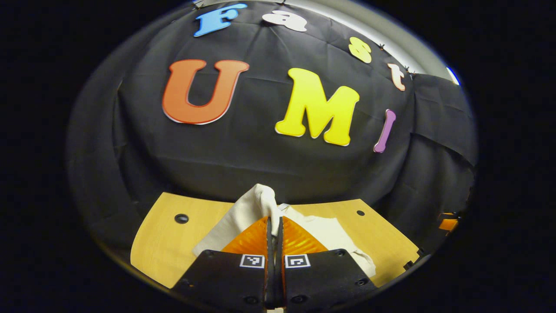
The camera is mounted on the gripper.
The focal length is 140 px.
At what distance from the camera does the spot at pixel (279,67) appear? Around 0.381 m.
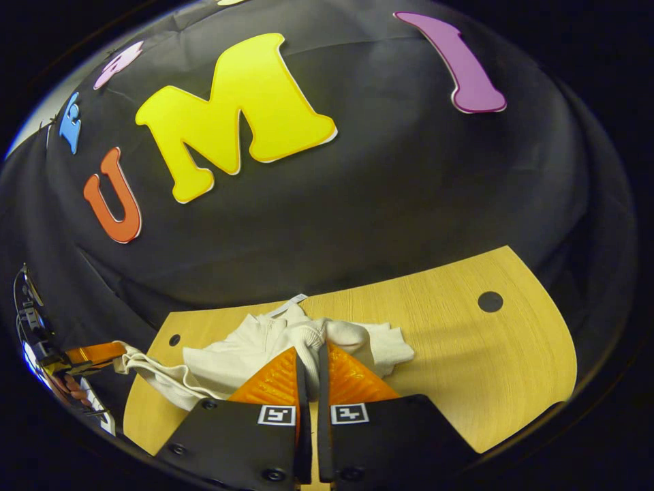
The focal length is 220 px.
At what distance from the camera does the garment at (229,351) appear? Around 0.421 m.
